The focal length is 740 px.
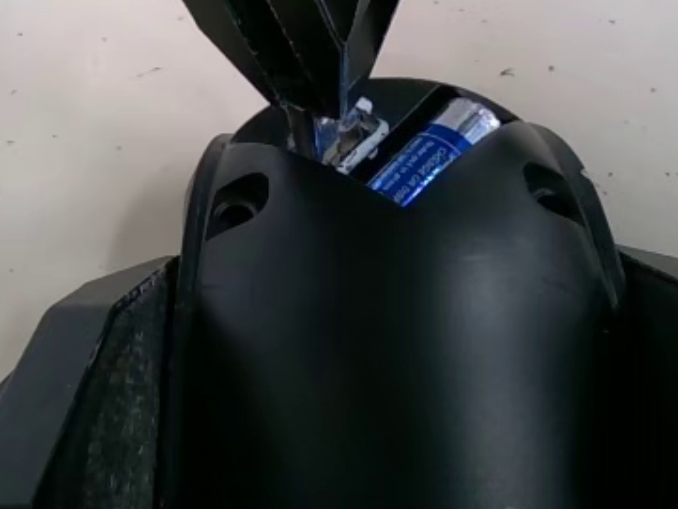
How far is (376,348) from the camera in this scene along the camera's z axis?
0.267ft

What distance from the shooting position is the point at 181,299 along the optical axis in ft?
0.295

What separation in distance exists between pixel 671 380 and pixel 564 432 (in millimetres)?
14

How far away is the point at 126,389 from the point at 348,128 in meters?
0.051

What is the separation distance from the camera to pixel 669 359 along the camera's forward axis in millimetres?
82

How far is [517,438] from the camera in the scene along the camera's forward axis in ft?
0.253

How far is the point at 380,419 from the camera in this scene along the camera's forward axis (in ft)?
0.256

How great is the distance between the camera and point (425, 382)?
0.080 metres

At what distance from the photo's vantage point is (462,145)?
10.2 cm

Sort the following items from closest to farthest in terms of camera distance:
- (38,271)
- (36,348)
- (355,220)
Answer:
1. (36,348)
2. (355,220)
3. (38,271)

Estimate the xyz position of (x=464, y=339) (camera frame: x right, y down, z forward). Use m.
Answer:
(0.014, 0.009, 0.081)

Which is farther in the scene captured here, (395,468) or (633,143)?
(633,143)

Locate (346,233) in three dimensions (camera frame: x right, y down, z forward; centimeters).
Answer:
(0.1, -0.2, 8.8)

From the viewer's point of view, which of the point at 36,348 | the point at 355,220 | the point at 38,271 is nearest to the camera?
the point at 36,348

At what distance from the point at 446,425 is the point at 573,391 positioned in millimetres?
15

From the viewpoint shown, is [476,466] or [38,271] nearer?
[476,466]

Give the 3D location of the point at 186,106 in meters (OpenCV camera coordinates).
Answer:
(-0.029, -0.029, 0.141)

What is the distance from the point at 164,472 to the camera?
8.2 centimetres

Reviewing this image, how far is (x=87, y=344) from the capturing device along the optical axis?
0.224 ft

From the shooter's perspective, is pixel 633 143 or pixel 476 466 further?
pixel 633 143

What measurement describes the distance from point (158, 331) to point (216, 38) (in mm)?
35
